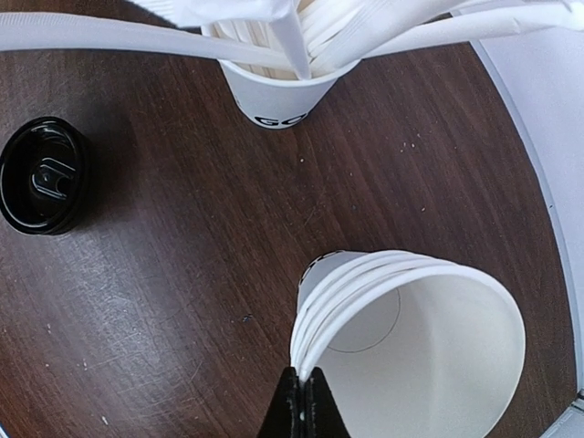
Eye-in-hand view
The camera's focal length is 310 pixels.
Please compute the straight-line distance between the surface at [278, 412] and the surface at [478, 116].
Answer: ~31.4cm
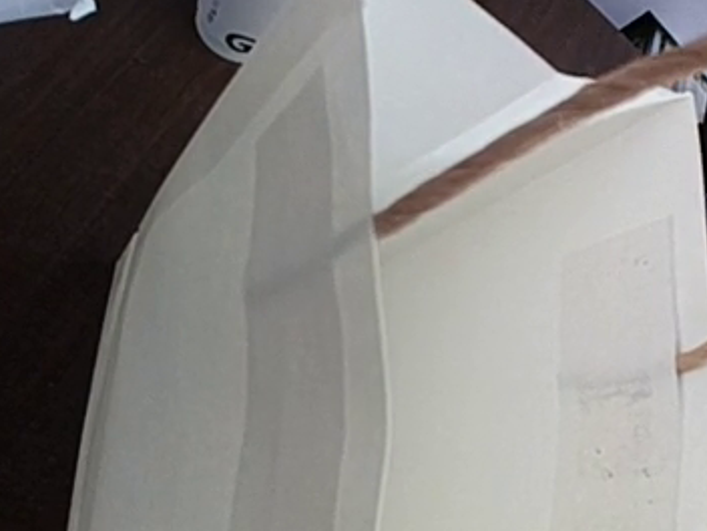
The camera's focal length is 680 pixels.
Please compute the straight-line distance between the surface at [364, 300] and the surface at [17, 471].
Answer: ~27.2cm
